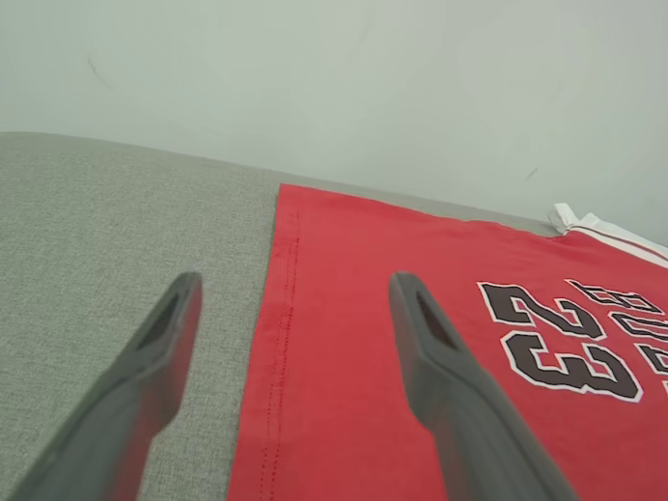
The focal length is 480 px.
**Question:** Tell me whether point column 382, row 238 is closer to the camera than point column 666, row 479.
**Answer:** No.

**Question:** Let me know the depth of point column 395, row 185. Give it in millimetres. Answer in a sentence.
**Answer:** I'd estimate 630 millimeters.

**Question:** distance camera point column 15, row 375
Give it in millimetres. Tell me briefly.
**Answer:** Roughly 192 millimeters.

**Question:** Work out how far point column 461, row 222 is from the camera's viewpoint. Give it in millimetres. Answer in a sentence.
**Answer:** It's roughly 402 millimeters from the lens.

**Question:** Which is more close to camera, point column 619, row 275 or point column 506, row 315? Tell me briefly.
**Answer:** Point column 506, row 315.

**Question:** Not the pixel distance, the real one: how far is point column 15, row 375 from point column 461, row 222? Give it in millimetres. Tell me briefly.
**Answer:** 330 millimeters

